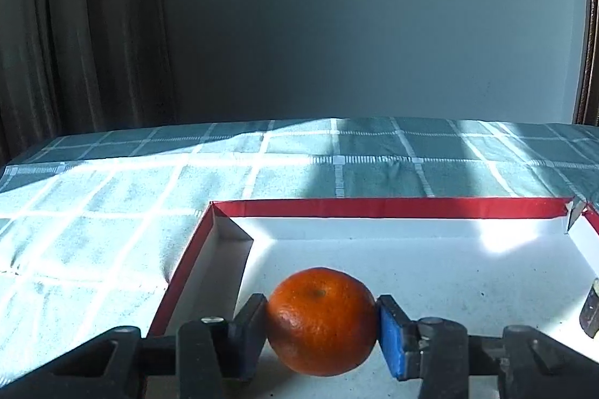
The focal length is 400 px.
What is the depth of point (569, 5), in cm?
82.6
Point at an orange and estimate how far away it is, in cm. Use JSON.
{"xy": [324, 321], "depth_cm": 12.3}
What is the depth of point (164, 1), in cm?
108.4
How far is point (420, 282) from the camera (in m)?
0.274
